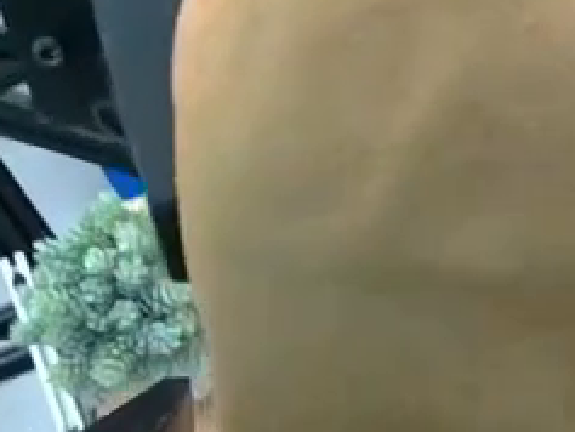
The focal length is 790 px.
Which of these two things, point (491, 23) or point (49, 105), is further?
point (49, 105)

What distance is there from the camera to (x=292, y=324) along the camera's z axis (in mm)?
68

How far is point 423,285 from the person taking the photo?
0.07 m

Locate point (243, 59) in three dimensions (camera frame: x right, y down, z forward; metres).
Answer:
(-0.004, -0.013, 0.065)

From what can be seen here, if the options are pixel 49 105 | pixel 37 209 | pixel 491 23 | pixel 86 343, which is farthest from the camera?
pixel 37 209

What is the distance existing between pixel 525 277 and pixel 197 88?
32mm

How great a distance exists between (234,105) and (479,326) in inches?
1.10

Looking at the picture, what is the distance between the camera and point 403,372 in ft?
0.22

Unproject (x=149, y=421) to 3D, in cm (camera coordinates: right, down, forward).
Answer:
(-1.6, 2.3, 8.8)

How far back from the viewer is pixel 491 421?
0.225 feet

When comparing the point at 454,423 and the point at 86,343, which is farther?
the point at 86,343

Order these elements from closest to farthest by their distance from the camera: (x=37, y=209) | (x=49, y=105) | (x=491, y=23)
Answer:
(x=491, y=23) < (x=49, y=105) < (x=37, y=209)

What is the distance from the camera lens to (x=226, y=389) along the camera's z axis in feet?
0.24

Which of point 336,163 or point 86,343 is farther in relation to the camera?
point 86,343

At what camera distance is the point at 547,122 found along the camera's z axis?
6.3 centimetres

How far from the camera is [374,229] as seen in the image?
6.6 cm

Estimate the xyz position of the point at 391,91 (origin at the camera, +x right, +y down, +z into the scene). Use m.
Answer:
(0.008, -0.010, 0.064)

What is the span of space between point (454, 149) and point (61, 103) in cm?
8.9

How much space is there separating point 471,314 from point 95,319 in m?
0.42

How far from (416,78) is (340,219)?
0.50 inches

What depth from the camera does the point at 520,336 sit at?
67 mm

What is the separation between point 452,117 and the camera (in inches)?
2.51

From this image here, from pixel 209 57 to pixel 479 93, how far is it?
0.02 metres
